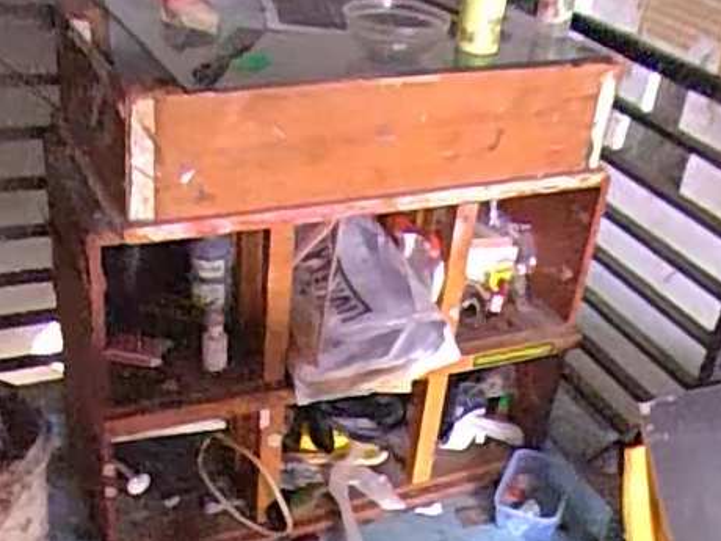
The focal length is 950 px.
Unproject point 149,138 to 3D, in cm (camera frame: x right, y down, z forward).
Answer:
(-30.0, -18.7, 136.0)

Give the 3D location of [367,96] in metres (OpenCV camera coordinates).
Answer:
(0.010, -0.250, 1.388)

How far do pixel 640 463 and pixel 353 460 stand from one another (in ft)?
1.92

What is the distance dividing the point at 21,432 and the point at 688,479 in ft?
3.81

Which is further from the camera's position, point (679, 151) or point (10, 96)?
point (679, 151)

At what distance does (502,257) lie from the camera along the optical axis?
1.96 metres

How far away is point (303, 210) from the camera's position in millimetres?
1475

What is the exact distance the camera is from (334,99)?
1.35m

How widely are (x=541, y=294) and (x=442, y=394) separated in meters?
0.29

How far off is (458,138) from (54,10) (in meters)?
0.78

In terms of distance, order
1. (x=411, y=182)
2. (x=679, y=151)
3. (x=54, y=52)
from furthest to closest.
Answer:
1. (x=679, y=151)
2. (x=54, y=52)
3. (x=411, y=182)

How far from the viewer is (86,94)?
1.57 meters

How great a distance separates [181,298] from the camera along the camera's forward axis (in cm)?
170.3

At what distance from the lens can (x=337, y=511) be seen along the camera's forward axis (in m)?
1.91

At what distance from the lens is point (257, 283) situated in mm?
1610

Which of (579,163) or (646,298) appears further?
(646,298)

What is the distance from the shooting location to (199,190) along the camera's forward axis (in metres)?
1.48

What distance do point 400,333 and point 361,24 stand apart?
55.2 centimetres

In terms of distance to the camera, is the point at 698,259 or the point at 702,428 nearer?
the point at 702,428

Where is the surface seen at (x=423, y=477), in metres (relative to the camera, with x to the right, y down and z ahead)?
(0.134, 0.436, 1.988)

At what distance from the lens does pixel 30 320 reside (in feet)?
6.44

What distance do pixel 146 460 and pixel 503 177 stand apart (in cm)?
90.3

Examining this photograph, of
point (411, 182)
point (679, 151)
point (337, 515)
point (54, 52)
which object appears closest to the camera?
point (411, 182)
